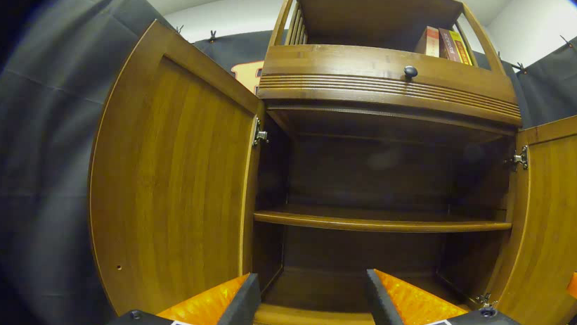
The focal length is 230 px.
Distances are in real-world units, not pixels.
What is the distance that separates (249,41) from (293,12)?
538 millimetres

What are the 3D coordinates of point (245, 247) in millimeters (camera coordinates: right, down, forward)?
(-78, 168, 366)

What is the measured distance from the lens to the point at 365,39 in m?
0.770

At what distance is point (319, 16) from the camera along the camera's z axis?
69.2 centimetres

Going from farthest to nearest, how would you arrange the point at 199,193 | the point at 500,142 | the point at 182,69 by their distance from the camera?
the point at 500,142
the point at 199,193
the point at 182,69

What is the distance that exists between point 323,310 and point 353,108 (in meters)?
0.520

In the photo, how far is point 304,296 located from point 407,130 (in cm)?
55.6

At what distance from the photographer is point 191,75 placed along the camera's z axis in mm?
215

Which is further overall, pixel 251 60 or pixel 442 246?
pixel 251 60

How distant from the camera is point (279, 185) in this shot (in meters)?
0.581

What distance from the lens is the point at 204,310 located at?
0.280 ft

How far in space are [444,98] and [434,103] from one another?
0.094 feet

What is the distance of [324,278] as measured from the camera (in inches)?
25.17

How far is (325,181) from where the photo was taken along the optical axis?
67.0 cm

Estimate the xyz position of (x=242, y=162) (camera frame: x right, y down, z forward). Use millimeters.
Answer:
(-74, 0, 359)

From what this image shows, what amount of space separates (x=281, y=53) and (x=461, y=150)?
0.605 m

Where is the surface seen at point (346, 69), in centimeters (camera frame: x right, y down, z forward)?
(10.5, -20.1, 38.0)

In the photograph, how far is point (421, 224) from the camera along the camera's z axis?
0.335 m

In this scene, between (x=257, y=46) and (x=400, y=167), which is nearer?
(x=400, y=167)

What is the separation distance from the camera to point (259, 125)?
1.273ft

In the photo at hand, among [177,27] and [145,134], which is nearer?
[145,134]

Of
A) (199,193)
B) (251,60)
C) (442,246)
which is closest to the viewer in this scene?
(199,193)

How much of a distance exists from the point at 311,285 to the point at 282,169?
406 millimetres
